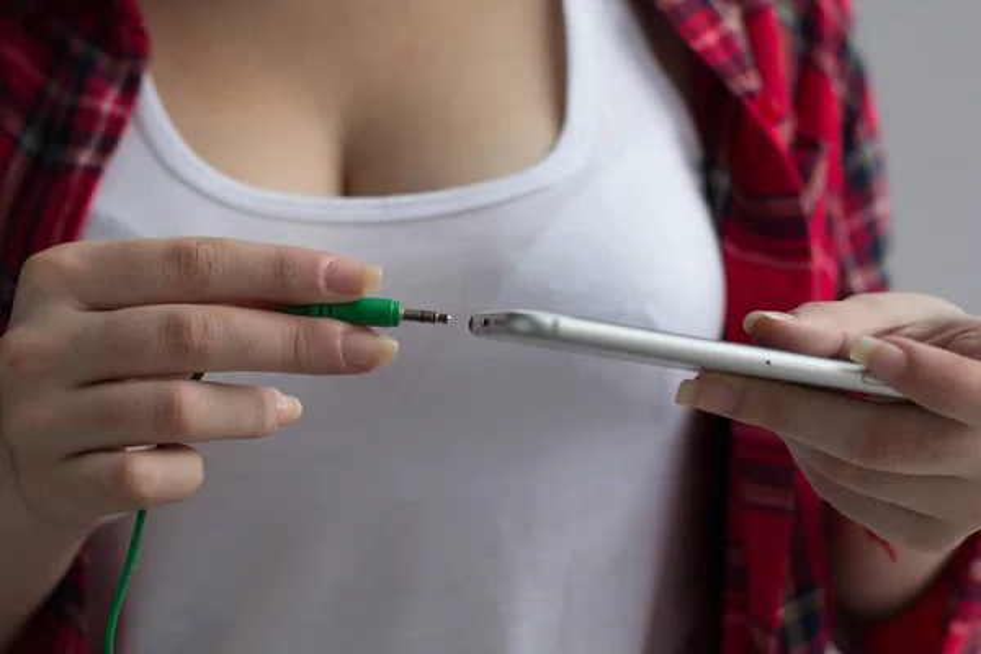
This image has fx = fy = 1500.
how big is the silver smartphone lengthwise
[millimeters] It comes to about 125 mm.
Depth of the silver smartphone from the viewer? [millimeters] I'd estimate 434 mm.
